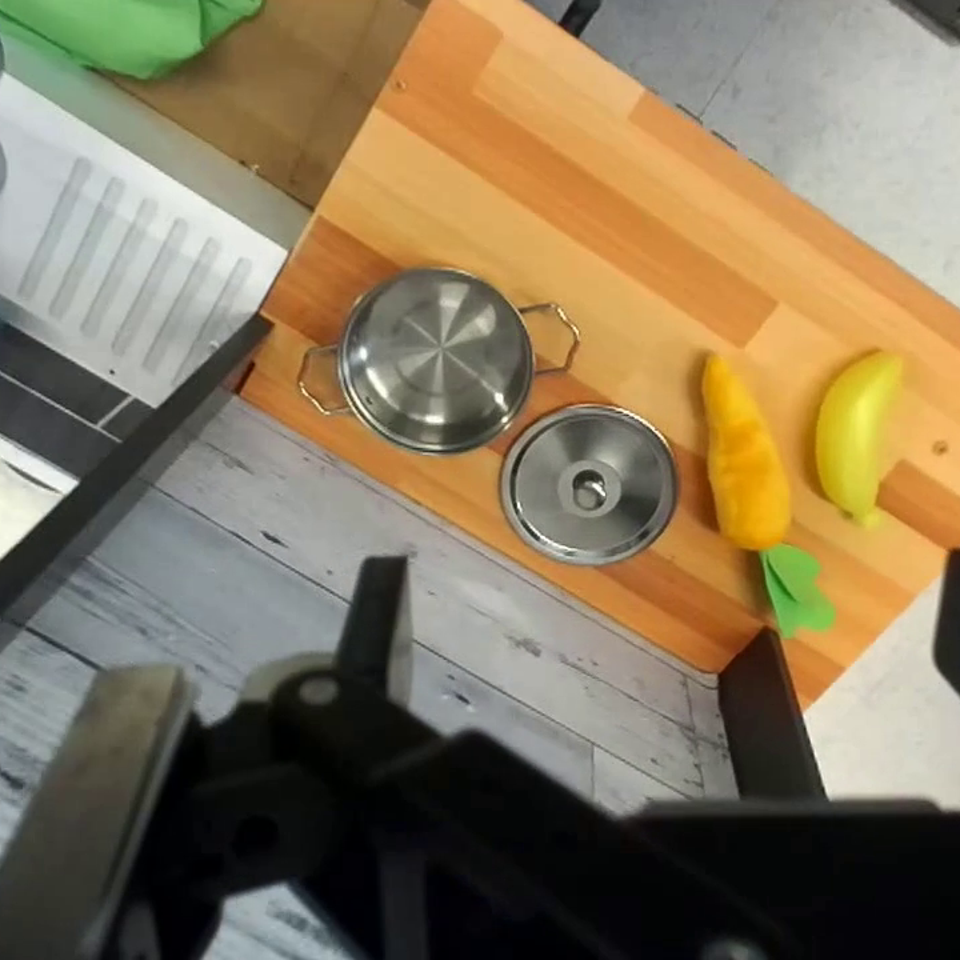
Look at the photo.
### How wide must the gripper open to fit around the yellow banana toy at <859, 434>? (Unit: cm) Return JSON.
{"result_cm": 3.8}

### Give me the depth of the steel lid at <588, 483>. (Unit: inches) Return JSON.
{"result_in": 21.3}

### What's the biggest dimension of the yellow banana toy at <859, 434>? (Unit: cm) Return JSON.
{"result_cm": 8.5}

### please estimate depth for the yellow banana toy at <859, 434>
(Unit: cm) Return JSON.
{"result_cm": 49.8}

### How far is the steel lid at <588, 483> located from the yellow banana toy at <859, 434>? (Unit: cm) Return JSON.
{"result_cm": 14.3}

